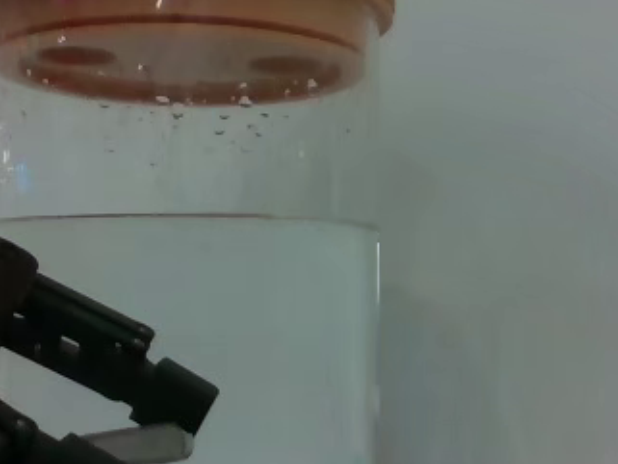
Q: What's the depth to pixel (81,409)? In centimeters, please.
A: 35.0
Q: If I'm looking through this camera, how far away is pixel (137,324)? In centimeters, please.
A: 33.1
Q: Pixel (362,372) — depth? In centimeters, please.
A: 39.1
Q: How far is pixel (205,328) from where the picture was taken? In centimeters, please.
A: 35.9
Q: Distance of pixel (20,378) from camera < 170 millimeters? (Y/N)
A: N
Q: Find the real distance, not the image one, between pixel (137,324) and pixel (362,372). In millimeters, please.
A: 92
